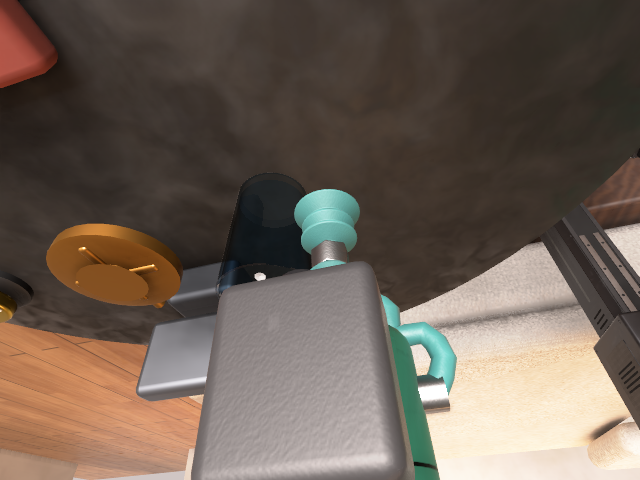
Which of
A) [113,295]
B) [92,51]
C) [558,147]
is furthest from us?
[558,147]

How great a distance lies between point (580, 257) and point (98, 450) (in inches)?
226.55

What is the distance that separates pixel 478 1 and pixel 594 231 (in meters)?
0.739

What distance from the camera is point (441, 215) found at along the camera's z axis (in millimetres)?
346

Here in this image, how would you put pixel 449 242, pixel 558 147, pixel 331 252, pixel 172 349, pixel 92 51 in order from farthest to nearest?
1. pixel 449 242
2. pixel 172 349
3. pixel 558 147
4. pixel 92 51
5. pixel 331 252

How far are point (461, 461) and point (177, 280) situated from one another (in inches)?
180.25

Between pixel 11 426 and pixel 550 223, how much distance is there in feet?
16.502

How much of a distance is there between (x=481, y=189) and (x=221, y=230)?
0.248 meters

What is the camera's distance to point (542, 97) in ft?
0.842

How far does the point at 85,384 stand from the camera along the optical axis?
2.806 metres

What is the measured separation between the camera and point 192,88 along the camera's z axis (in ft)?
0.791

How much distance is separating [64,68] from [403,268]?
0.349 meters

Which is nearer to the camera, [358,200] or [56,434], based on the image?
[358,200]

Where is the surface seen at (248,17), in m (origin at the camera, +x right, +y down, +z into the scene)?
(-0.042, -0.132, 0.210)

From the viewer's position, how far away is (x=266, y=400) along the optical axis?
0.179 ft

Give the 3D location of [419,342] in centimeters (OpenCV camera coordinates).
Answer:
(2.7, 2.7, 9.5)

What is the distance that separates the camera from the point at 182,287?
0.377 m

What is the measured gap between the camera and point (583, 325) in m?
1.084

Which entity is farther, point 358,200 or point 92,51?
point 358,200

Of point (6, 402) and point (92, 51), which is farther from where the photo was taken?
point (6, 402)

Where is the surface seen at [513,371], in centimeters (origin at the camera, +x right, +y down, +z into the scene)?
(68.0, 46.2, 124.4)

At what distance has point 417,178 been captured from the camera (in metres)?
0.309

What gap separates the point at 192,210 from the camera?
32.7cm
